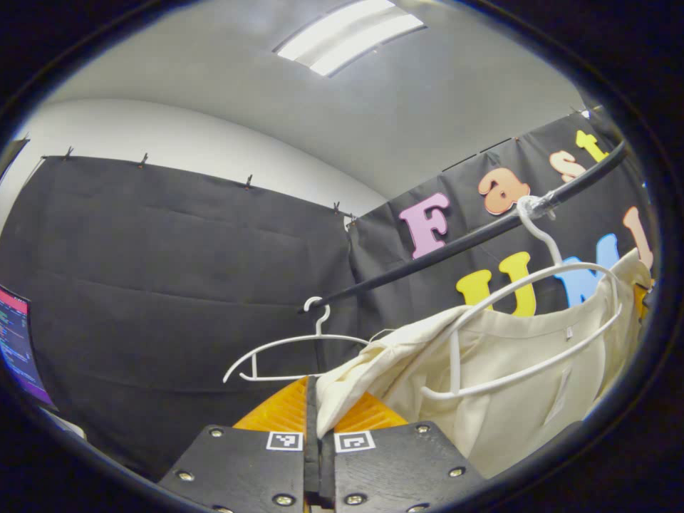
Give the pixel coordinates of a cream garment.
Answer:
(502, 370)

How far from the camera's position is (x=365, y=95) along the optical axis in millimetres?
1901

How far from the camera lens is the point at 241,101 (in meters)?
1.73

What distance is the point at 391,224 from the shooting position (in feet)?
4.29

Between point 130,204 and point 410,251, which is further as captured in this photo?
point 410,251

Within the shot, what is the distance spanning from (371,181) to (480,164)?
100.89 inches

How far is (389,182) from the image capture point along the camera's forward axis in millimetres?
3312

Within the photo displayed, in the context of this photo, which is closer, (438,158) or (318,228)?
(318,228)

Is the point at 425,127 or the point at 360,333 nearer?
the point at 360,333

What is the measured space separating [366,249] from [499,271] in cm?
80.2

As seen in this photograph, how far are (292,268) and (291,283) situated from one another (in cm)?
9.7

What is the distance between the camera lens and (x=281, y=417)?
0.259 ft

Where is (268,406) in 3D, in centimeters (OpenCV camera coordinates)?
(-3.5, 8.7, 8.8)

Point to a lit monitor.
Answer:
(7, 335)

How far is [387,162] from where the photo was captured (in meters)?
2.95

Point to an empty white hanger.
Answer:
[296,346]

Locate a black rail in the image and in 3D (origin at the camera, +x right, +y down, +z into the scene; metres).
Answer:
(474, 239), at (0.170, -0.026, 0.256)

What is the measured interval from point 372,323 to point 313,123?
2.55 meters

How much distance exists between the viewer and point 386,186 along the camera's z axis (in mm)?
3419

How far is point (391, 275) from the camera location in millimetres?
357

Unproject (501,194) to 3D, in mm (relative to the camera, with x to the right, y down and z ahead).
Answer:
(726, -316, 807)
